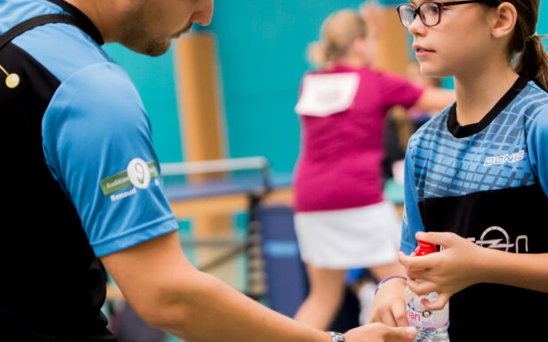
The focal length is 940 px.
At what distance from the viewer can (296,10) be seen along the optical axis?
11.2 metres

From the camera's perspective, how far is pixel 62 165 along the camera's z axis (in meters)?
1.41

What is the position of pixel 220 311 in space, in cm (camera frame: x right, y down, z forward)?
(-8, 22, 149)

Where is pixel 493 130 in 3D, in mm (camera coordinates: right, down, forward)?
(418, -77, 1787)

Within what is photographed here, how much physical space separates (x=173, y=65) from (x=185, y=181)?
1.49 metres

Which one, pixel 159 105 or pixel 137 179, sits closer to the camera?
pixel 137 179

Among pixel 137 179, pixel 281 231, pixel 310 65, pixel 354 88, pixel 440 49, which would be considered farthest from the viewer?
pixel 310 65

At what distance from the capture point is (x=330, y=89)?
440 cm

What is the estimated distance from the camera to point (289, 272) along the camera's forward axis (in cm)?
574

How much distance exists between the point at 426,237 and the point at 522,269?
0.18m

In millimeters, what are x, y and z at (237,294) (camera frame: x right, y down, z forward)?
(-59, 198, 1518)

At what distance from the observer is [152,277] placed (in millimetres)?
1423

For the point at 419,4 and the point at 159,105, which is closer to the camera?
the point at 419,4

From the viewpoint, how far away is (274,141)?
11.5 m

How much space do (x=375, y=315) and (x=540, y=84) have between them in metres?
0.58

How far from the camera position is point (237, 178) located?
11724 mm

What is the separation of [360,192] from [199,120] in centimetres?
736

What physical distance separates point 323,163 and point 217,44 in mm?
7605

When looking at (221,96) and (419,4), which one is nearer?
(419,4)

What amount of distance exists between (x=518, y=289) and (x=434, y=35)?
0.51 m

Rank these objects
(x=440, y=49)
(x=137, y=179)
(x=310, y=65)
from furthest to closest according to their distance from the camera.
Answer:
(x=310, y=65), (x=440, y=49), (x=137, y=179)

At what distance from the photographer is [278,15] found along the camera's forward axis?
1135 centimetres

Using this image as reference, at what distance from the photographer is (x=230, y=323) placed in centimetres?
150
